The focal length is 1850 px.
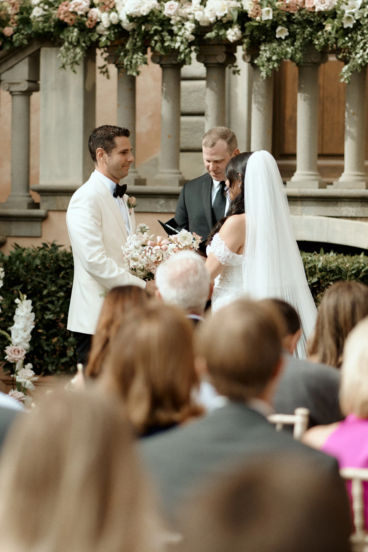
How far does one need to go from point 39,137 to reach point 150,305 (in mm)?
11221

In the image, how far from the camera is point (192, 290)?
7.35m

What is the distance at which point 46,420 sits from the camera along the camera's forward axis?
2838 mm

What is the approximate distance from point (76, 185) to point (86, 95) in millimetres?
679

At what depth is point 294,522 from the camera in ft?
6.51

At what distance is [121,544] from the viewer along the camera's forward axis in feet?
9.08

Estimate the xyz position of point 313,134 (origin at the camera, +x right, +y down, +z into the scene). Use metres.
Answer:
(0.91, -0.99, 12.97)

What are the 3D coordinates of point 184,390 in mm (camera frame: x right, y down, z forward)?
(2, 301, 4866)

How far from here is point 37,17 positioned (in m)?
13.1

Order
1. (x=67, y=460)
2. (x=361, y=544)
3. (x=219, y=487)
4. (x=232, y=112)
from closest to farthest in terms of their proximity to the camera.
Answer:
(x=219, y=487)
(x=67, y=460)
(x=361, y=544)
(x=232, y=112)

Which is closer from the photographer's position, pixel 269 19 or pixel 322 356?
pixel 322 356

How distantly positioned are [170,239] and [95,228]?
0.84 meters

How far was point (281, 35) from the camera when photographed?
478 inches

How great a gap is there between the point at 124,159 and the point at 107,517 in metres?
8.21

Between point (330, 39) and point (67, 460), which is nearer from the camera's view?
point (67, 460)

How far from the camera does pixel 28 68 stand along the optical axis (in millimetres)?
13813

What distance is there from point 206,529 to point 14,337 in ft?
30.7

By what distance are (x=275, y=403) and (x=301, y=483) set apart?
174 inches

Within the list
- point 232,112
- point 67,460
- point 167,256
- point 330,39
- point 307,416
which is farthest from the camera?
point 232,112

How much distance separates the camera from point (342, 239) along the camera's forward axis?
12763mm

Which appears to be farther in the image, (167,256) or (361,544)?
(167,256)

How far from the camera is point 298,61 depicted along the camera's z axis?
12394mm

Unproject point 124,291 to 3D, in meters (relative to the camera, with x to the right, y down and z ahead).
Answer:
(-0.21, 0.06, 6.66)
